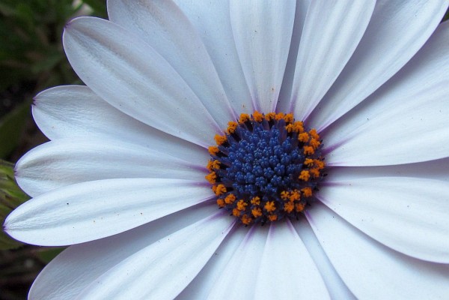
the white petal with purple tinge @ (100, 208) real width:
0.7 cm
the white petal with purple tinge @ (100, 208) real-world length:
2.6 cm
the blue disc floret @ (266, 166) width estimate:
1.5 cm
